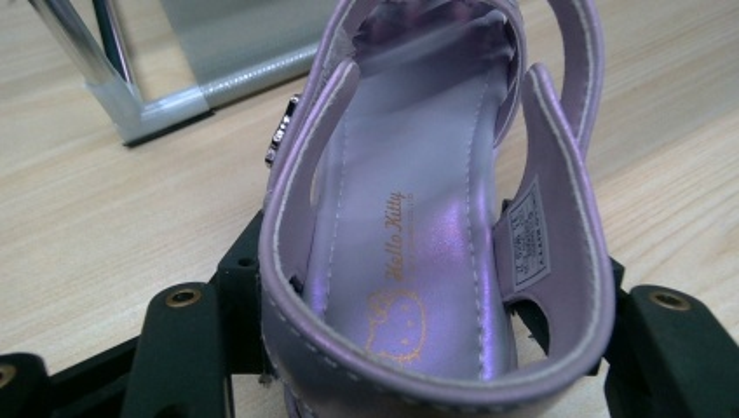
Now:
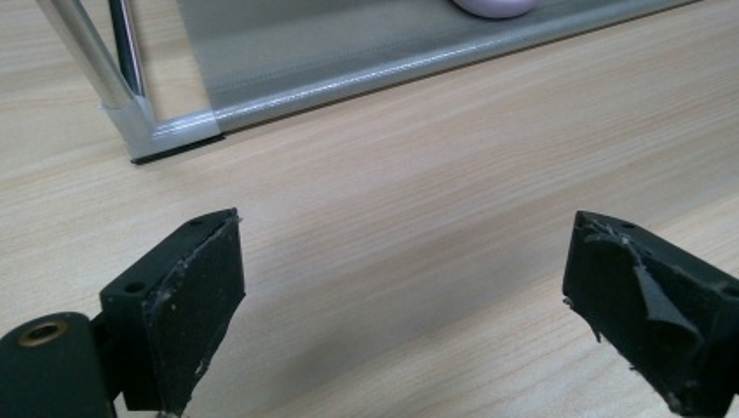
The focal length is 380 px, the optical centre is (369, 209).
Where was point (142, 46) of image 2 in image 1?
[128, 44]
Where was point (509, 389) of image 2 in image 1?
hidden
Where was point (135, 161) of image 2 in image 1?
[127, 143]
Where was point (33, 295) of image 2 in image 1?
[34, 278]
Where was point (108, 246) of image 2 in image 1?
[106, 225]
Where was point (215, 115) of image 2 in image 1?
[202, 90]
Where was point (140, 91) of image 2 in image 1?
[127, 78]
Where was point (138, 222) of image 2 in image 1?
[134, 199]
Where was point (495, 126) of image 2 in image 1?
hidden
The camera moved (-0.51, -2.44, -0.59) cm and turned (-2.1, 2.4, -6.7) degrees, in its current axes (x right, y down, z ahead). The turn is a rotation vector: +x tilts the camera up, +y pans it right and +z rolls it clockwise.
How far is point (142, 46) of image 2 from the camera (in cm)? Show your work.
In image 1: (128, 44)
Lens distortion: small
Without the rotation = (128, 44) rotated by (2.1, -2.4, 6.7) degrees = (123, -7)
Shift in y = -7 − 46 = -53 px
Pixels from centre = -7 − 209 = -216 px
Depth = (focal length × move down − pixels from centre × move ahead) ÷ shift = (380 × (-2.44) − (-216) × (-0.59)) ÷ (-53) = (-927.2 − 127.44) ÷ (-53) = -1054.64 ÷ (-53) = 19.9 cm
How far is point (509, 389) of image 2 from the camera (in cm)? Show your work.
In image 1: hidden, so can't triangulate
Estimated depth ≈ 12.0 cm
